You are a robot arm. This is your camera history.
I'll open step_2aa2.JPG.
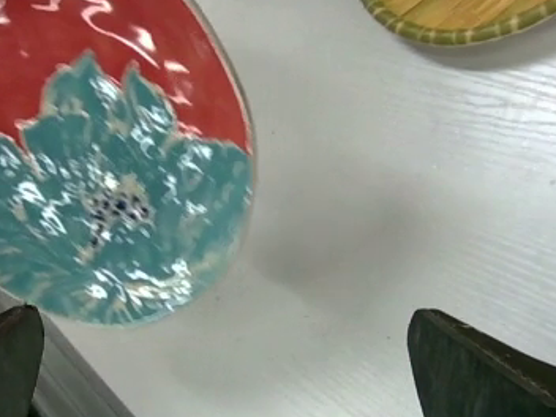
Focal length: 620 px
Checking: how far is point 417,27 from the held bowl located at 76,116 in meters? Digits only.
0.185

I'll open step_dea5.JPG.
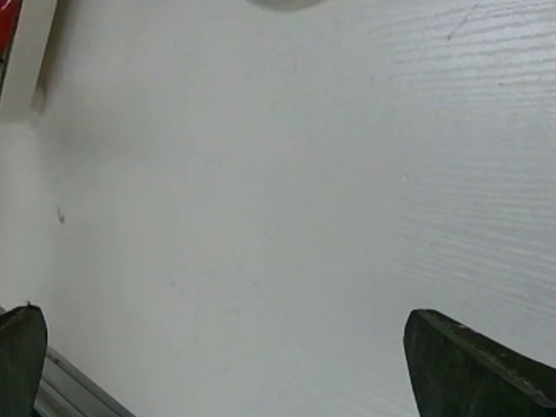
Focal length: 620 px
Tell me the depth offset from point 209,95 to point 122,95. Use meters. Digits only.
0.093

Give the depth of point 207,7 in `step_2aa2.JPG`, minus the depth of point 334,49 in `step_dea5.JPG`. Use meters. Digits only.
0.155

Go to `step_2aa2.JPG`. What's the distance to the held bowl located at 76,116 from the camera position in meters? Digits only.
0.307

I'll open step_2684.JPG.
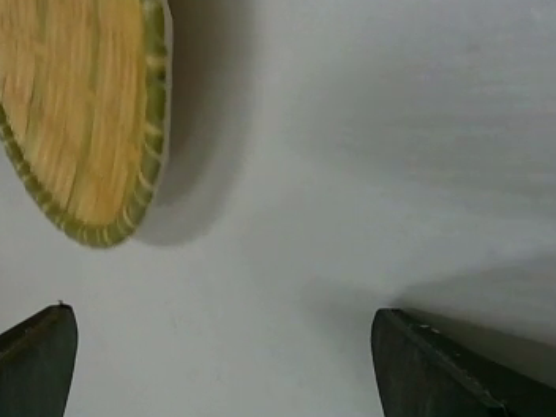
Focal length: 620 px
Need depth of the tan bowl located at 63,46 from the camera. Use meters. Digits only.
0.233

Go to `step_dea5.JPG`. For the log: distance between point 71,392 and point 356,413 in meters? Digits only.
0.367

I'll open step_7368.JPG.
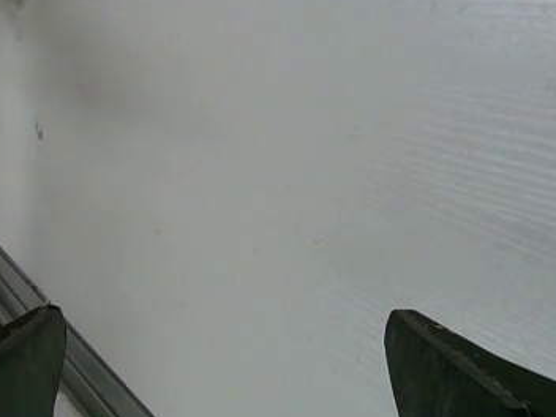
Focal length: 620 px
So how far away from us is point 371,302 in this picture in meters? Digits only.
0.263

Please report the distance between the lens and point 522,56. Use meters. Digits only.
0.215

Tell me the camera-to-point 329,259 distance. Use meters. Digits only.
0.281

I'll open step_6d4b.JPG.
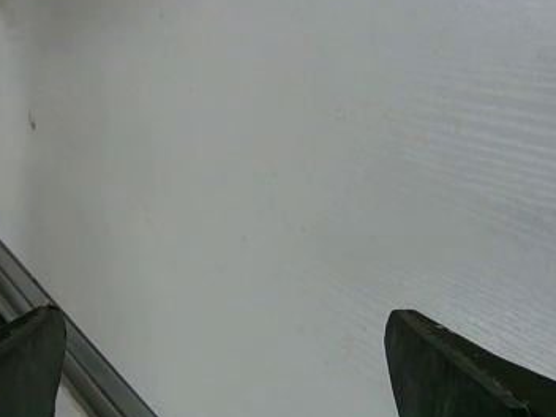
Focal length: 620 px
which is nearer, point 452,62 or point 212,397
point 452,62

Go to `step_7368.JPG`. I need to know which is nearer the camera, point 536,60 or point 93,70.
point 536,60

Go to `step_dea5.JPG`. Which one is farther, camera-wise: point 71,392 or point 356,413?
point 71,392

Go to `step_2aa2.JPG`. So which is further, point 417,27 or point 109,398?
point 109,398

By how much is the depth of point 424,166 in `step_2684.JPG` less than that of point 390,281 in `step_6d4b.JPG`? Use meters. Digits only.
0.107

